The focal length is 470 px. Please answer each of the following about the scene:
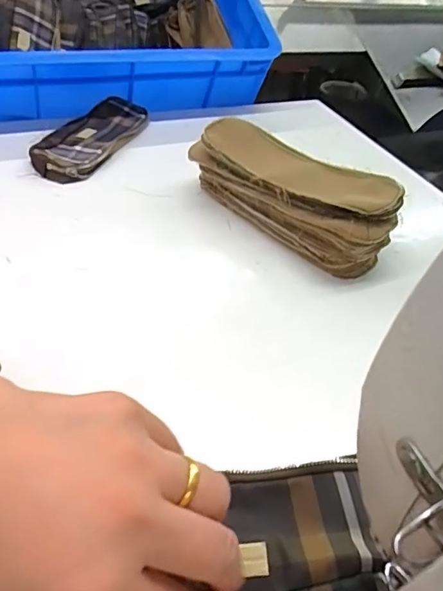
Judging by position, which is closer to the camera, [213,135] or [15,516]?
[15,516]

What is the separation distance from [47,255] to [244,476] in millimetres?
247

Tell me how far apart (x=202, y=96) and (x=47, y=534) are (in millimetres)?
597

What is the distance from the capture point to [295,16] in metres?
0.999

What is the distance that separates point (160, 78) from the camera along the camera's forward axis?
588 mm

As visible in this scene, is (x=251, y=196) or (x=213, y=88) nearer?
(x=251, y=196)

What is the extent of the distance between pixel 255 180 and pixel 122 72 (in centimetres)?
26.1

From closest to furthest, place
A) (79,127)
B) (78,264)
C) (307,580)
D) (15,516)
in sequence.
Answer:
(15,516)
(307,580)
(78,264)
(79,127)

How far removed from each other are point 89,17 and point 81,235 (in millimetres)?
407

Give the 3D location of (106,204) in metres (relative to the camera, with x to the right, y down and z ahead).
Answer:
(-0.110, -0.087, 0.449)

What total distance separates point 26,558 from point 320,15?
3.713ft

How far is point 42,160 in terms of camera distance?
0.477 meters

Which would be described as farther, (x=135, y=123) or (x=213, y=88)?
(x=213, y=88)

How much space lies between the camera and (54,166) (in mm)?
473

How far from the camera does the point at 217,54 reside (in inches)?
22.92

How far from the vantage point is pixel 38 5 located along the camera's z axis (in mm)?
606

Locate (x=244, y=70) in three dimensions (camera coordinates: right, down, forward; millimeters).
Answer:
(31, -298, 619)

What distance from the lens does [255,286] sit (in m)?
0.402

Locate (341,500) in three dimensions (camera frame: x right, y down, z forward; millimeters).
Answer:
(64, 109, 248)

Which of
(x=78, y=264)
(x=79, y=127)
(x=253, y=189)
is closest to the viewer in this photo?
(x=78, y=264)

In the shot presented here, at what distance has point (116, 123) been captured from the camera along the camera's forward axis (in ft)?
1.862

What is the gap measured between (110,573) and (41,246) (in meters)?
0.299

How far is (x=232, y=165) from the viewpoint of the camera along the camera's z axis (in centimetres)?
43.0
